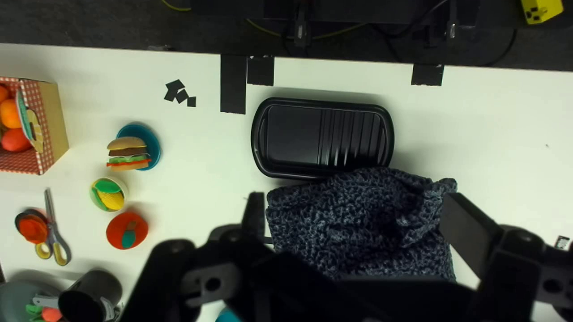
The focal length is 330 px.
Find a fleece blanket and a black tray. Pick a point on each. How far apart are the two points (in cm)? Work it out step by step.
Fleece blanket: pixel (362, 232), depth ≈ 54.9 cm
Black tray: pixel (291, 134), depth ≈ 62.5 cm
Offset in the image plane ≈ 20.8 cm
Depth offset = 62.5 - 54.9 = 7.6 cm
Straight-line distance = √(offset in the image plane² + depth offset²) = √(20.8² + 7.6²) = 22.1 cm
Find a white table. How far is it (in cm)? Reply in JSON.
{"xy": [506, 130], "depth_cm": 57.1}
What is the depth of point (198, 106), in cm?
64.9
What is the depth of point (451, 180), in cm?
49.2
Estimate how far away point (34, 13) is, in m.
1.537
